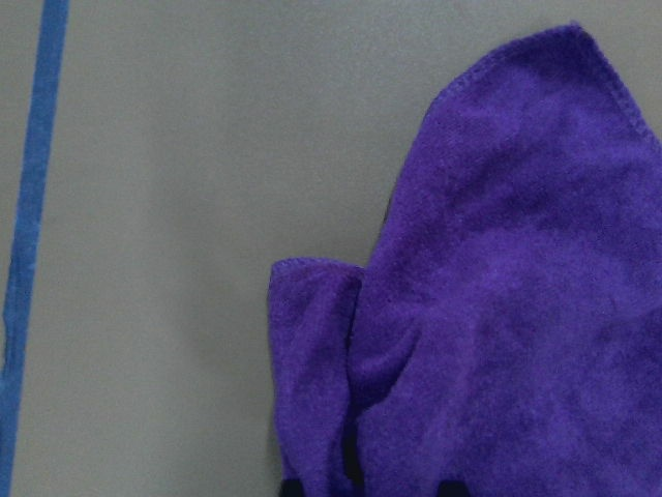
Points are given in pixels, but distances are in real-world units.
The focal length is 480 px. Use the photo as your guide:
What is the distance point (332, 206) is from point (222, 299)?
55 millimetres

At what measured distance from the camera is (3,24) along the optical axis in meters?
0.179

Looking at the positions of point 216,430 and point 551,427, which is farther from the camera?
point 216,430

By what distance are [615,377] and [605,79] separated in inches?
4.26

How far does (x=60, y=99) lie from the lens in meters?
0.180

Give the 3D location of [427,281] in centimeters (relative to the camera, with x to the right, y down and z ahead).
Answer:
(3.3, 1.2, 16.8)

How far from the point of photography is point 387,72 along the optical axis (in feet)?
0.589

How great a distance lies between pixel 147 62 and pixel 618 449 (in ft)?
0.724

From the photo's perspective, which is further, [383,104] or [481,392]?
[383,104]

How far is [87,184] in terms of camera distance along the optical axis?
7.13 inches

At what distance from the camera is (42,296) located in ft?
0.600

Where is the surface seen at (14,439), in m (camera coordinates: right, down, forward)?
(-0.123, 0.075, 0.185)

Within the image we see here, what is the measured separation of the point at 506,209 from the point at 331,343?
0.259 ft

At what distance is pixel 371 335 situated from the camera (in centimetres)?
16.3

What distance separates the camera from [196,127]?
0.592 ft

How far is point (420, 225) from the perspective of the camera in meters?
0.167

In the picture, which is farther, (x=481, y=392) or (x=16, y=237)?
(x=16, y=237)

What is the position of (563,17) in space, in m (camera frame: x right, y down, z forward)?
(0.086, -0.086, 0.178)

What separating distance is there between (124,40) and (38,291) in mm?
100

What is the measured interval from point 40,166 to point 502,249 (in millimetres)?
173

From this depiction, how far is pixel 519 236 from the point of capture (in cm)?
17.1
